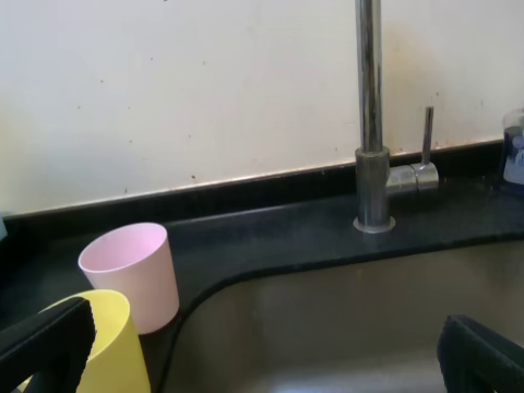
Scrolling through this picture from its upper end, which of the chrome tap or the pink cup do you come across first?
the chrome tap
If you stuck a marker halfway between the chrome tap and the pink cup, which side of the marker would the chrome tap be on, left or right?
right
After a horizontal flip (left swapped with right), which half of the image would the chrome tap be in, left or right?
left
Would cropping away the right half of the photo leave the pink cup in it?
yes
